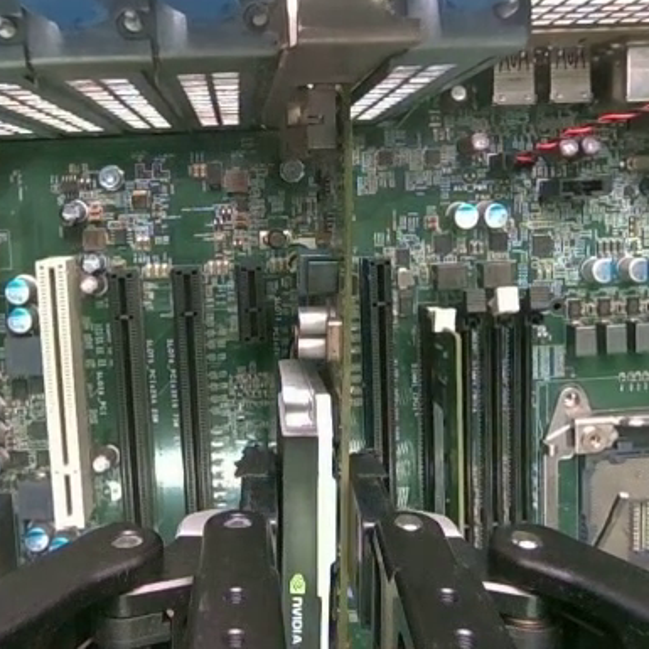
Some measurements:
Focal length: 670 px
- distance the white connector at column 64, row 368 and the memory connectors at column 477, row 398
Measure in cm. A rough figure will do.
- Close to 14 centimetres.
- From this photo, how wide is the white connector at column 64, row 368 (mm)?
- Close to 13 millimetres.
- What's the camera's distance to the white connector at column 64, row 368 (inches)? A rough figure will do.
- 8 inches or so.
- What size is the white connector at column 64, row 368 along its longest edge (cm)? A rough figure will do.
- It comes to about 9 centimetres.
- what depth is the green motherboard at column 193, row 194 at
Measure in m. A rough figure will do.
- I'd estimate 0.22 metres.
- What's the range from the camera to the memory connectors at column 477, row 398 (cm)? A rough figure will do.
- The camera is 23 centimetres from the memory connectors at column 477, row 398.
